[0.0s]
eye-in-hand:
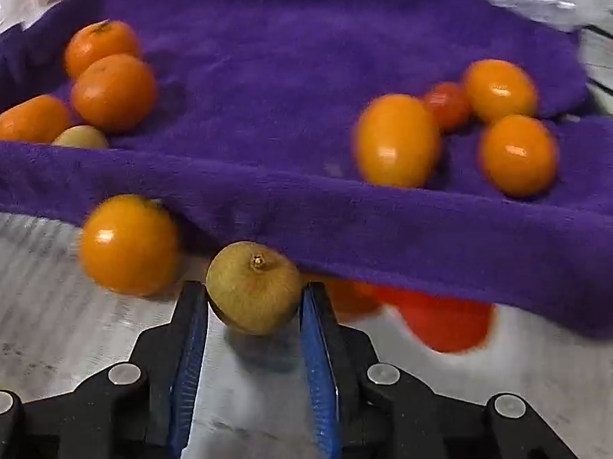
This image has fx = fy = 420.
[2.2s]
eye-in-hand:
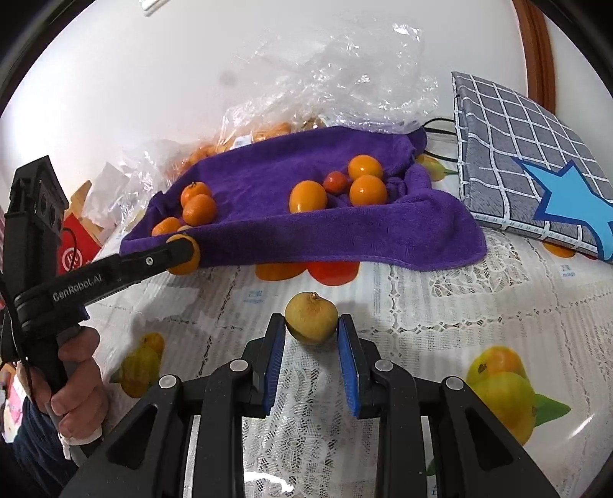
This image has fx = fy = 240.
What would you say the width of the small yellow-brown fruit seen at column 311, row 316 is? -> Approximately 3 cm.
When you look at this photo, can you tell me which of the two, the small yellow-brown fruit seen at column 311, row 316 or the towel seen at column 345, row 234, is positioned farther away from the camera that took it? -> The towel is more distant.
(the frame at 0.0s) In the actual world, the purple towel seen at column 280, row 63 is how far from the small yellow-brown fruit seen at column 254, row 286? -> It comes to 15 cm.
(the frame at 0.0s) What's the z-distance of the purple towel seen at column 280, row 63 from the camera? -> 23 cm or so.
